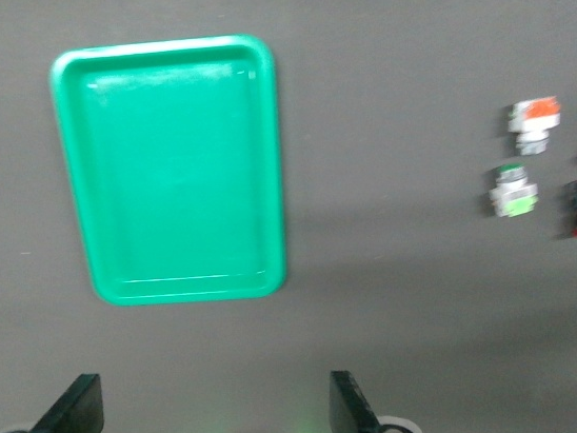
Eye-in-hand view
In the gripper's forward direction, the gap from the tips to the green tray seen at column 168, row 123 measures 37.6cm.
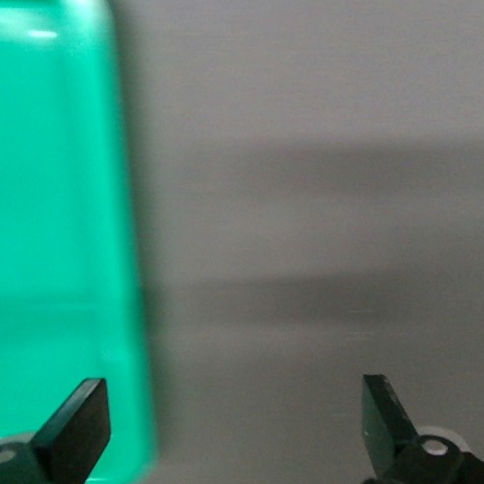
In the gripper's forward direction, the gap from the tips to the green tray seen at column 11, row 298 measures 13.0cm.
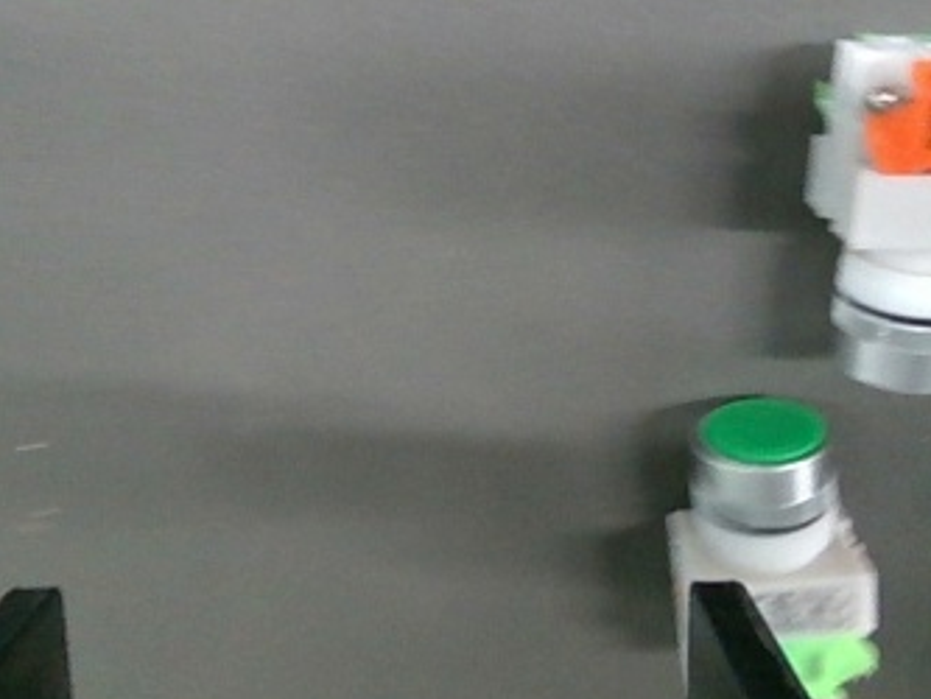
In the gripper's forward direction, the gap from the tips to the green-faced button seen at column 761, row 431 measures 5.8cm.
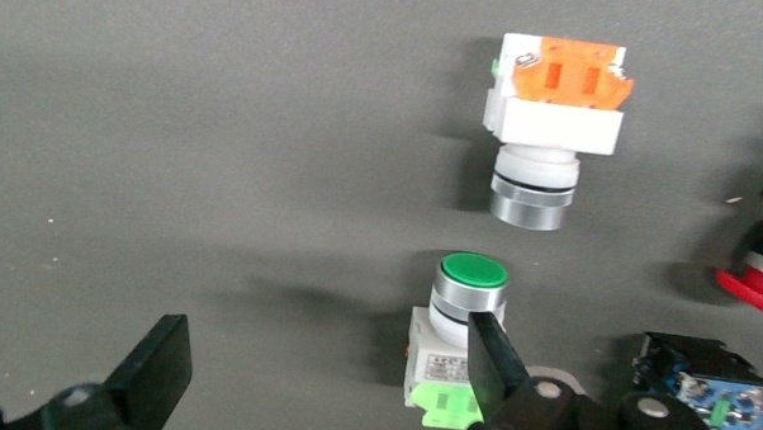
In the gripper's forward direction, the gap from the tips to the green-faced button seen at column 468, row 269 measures 1.9cm.
